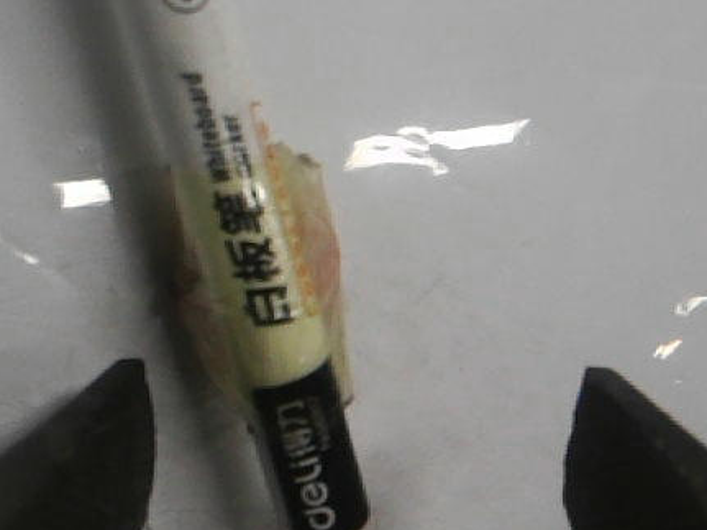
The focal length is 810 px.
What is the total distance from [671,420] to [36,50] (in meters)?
0.102

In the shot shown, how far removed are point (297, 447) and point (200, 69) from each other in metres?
0.055

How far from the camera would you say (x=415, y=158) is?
5.99 inches

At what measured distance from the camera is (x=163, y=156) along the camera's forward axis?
0.430ft

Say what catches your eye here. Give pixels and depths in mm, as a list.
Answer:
- marker [237, 238]: 110 mm

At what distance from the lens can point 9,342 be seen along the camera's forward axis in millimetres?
124

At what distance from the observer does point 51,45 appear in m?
0.121

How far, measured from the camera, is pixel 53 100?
4.81 inches

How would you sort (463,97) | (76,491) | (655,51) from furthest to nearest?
(655,51)
(463,97)
(76,491)

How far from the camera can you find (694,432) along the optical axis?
0.207 m

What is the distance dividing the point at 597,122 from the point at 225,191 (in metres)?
0.101

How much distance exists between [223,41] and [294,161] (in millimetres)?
35

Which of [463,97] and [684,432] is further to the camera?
[463,97]

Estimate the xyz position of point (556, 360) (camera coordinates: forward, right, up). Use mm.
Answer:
(179, 44, -21)

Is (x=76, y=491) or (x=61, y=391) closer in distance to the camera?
(x=76, y=491)

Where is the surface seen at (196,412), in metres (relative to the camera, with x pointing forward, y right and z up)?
(0.140, -0.027, -0.025)

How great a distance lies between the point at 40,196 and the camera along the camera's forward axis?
0.124 m

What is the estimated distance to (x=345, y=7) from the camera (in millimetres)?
140
